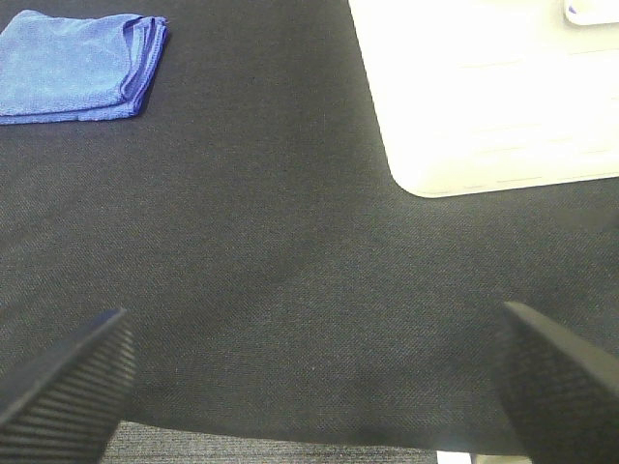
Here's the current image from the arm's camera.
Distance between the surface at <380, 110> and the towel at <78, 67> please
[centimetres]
31.5 cm

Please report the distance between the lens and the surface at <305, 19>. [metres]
0.556 m

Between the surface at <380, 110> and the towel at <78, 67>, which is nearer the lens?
the surface at <380, 110>

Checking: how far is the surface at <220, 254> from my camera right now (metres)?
0.384 m

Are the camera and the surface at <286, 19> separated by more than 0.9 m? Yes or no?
no

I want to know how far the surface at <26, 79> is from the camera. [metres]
0.493 m

